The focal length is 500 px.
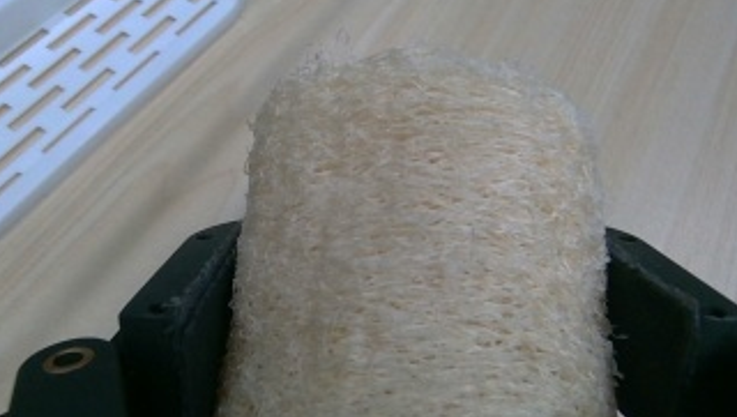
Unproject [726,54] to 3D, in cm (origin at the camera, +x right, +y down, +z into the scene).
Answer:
(13.4, -5.8, 18.8)

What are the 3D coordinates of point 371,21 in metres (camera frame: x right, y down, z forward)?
(0.001, -0.072, 0.195)

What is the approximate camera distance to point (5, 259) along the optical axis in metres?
0.15

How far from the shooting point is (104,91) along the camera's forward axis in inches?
7.02

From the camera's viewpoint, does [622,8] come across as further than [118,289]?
Yes

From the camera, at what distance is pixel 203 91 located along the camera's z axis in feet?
0.59

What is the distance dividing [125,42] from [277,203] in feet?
0.53

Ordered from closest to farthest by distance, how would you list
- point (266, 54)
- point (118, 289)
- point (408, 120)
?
1. point (408, 120)
2. point (118, 289)
3. point (266, 54)

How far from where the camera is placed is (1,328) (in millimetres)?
140

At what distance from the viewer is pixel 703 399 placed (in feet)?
0.22

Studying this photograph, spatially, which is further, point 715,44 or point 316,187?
point 715,44

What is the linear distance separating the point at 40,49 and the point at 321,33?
10.5cm

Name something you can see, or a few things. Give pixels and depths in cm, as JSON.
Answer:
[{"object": "pale beige loofah sponge", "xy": [418, 282], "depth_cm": 5.3}]

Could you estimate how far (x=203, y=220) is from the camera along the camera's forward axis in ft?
0.51

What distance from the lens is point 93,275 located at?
5.81 inches

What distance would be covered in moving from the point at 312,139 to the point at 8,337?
0.13 meters

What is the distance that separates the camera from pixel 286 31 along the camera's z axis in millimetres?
193
